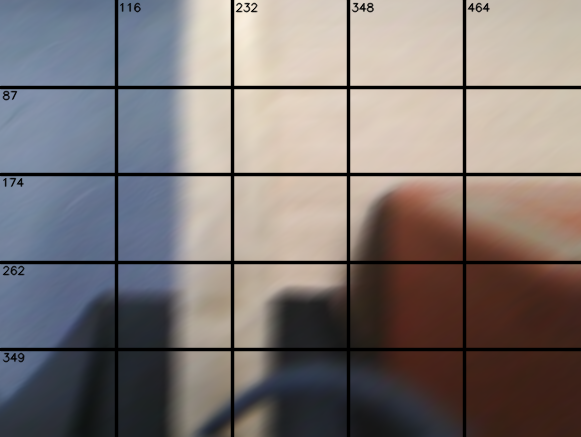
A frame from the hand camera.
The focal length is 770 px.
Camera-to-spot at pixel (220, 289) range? 8.3 cm
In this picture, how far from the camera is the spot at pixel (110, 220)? 62.2 cm
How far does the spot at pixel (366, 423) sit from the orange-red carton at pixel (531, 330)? 9.5 cm
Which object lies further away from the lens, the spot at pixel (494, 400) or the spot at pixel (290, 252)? The spot at pixel (290, 252)
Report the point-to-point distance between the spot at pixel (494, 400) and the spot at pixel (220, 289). 12.7 cm
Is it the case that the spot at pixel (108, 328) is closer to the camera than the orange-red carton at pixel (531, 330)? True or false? True
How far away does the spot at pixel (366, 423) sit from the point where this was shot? 8.4 cm
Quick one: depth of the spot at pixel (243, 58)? 8.0 cm
